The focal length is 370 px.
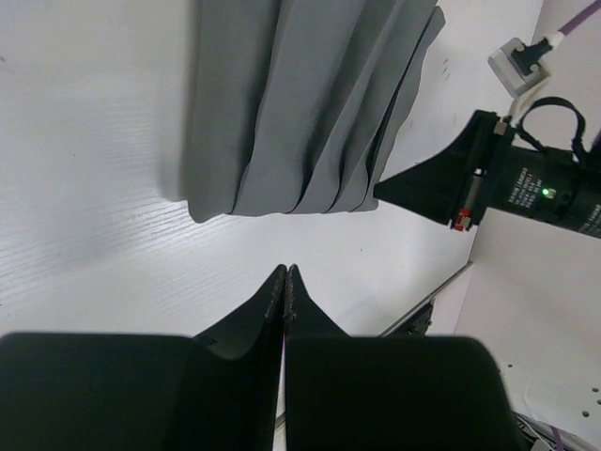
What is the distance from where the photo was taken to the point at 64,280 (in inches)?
8.58

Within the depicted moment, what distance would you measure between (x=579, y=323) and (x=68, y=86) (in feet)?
2.89

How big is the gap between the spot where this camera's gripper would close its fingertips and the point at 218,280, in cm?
17.1

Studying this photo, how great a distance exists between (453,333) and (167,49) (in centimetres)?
92.4

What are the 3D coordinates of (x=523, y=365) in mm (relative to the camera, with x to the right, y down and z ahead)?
(501, 308, 820)

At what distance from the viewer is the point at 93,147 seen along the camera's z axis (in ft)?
0.67

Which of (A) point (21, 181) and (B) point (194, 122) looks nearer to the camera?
(A) point (21, 181)

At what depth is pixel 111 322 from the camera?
0.823 ft

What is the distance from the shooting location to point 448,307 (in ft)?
2.63

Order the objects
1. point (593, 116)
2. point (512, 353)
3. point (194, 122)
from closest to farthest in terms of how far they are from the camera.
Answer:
point (194, 122), point (593, 116), point (512, 353)

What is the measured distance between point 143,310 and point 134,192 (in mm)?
90

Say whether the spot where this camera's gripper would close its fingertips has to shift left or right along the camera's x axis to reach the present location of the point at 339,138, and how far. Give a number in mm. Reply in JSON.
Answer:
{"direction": "right", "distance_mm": 38}

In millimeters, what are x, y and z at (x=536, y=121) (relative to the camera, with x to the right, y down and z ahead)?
(427, -194, 660)

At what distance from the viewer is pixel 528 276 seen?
2.470 ft

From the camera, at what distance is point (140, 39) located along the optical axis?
20.0 centimetres

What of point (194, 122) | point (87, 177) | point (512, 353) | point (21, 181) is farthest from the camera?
point (512, 353)

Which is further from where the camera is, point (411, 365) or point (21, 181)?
point (21, 181)

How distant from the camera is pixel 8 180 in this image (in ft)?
0.60

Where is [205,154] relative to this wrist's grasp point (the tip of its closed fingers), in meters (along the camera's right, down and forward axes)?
(-0.054, -0.063, 0.081)

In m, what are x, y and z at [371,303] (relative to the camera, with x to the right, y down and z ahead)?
(0.103, 0.109, 0.535)

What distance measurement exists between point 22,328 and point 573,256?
2.692ft

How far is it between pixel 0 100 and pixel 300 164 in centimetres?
18.4

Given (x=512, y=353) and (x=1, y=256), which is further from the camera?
(x=512, y=353)

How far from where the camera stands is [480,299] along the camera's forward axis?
33.47 inches

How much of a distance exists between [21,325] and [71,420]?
0.23 m

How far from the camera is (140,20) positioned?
0.20m

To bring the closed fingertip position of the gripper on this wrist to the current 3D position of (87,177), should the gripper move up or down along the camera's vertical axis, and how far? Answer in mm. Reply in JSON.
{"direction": "up", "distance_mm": 46}
